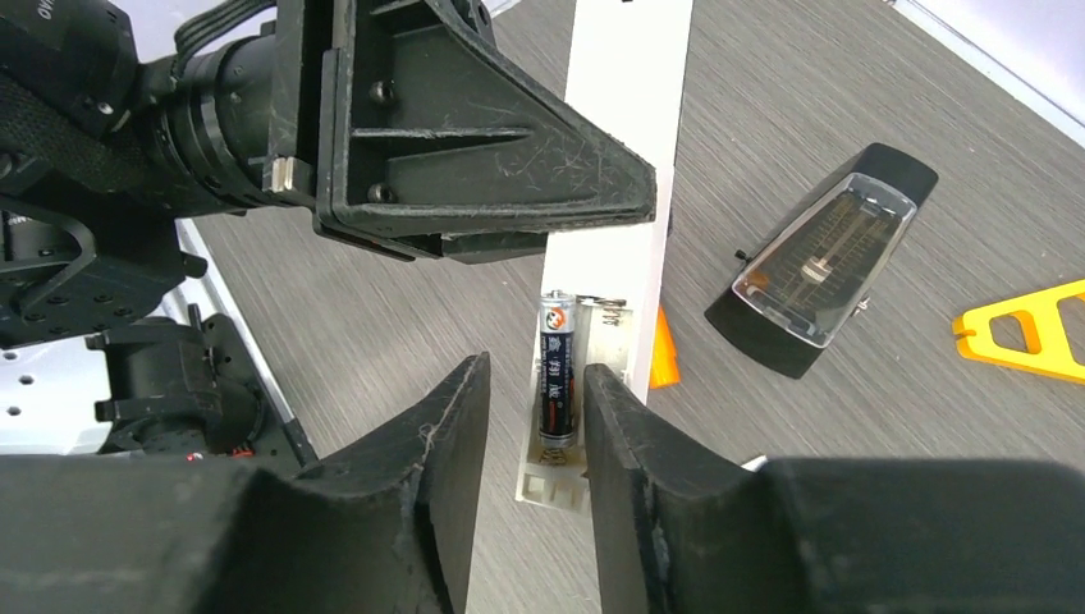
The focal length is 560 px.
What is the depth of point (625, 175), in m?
0.138
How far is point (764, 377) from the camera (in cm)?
45.1
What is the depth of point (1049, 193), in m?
0.477
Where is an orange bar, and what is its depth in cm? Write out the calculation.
Position in the image: (664, 376)
Opposite edges: (665, 317), (665, 386)
Apparent size = 386 - 317 = 69 px
True size ~ 5.6 cm
Distance from the camera = focal length * true size / apparent size = 560 * 5.6 / 69 = 45.4 cm
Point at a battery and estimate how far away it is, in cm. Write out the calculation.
Position in the image: (559, 303)
Opposite edges: (557, 292), (557, 449)
Apparent size = 449 - 292 = 157 px
True size ~ 4.2 cm
Distance from the camera = focal length * true size / apparent size = 560 * 4.2 / 157 = 15.0 cm
